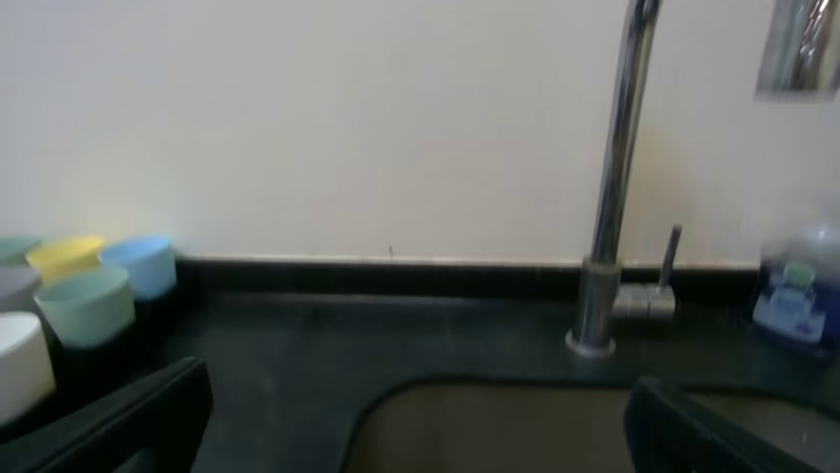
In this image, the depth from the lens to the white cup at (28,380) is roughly 14 in.
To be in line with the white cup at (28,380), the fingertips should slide 13 in to the left.
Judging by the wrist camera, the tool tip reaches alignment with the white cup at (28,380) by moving down.
